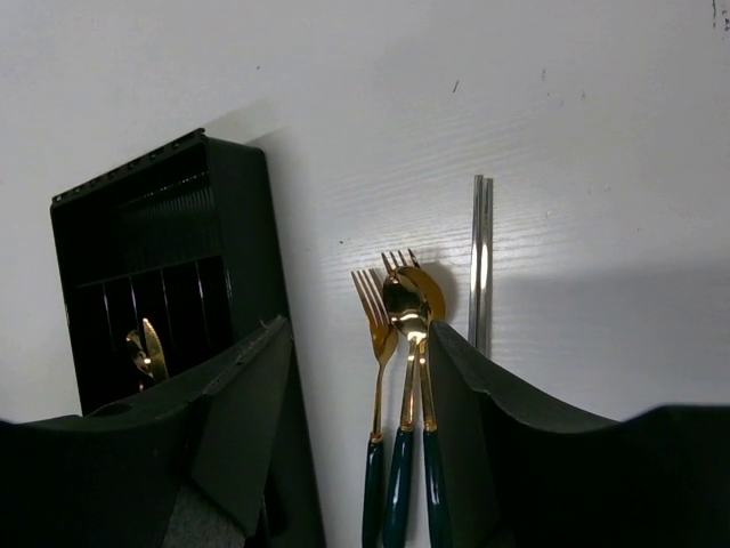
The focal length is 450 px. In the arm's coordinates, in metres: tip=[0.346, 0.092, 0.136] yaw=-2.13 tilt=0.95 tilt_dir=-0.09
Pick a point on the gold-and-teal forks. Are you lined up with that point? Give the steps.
Gold-and-teal forks: pixel (388, 331)
Where the gripper would land if lowered straight down: (481, 294)
Gap right in the picture ≈ -0.055 m
Gap up in the picture ≈ -0.025 m
Picture right, in the arm's axes = (cos(yaw), sin(yaw)) = (cos(-2.13), sin(-2.13)) = (-0.531, -0.848)
Picture up, in the arm's axes = (-sin(yaw), cos(yaw)) = (0.848, -0.531)
Move = gap right × picture right + gap up × picture up = -0.055 × (-0.531, -0.848) + (-0.025) × (0.848, -0.531) = (0.008, 0.060) m
Target = tip + move = (0.346, 0.092) + (0.008, 0.060) = (0.354, 0.152) m
Distance to move = √(0.008² + 0.060²) = 0.061 m
Lined up (within 0.02 m)? 0.061 ≥ 0.02, so no
